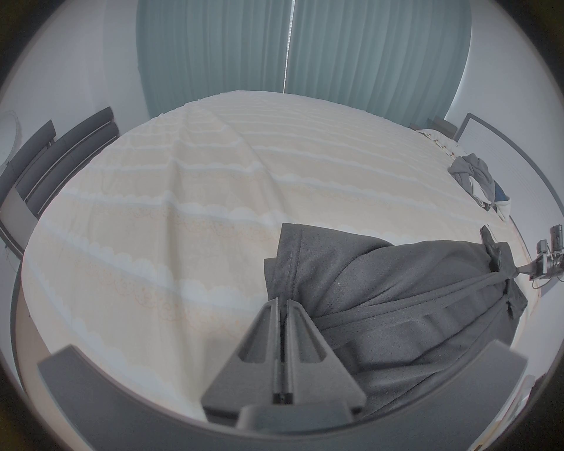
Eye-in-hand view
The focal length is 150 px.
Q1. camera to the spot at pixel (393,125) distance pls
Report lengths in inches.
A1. around 28.1 in

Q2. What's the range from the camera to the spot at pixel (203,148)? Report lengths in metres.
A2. around 0.230 m

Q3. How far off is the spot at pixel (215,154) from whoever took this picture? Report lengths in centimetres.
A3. around 21.7 cm

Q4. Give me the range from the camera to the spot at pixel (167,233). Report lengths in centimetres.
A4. around 11.8 cm

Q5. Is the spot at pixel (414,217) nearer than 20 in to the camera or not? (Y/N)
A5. Y

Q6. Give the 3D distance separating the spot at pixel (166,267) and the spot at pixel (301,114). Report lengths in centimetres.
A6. around 54.9 cm

